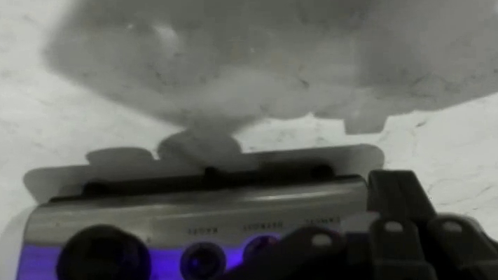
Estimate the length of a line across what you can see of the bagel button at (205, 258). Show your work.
Real span ≈ 1.7 cm
Edges: (181, 274), (222, 248)
Span in the image = sqrt((222 - 181)^2 + (274 - 248)^2) = 49 px
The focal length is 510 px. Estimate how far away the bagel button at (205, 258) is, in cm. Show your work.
Depth = focal length * real span / span in the image = 510 * 1.7 / 49 = 17.7 cm
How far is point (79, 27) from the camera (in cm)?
14.8
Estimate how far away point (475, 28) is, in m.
0.169
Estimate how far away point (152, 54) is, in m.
0.162
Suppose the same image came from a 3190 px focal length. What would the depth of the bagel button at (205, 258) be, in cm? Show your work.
Depth = focal length * real span / span in the image = 3190 * 1.7 / 49 = 110.7 cm
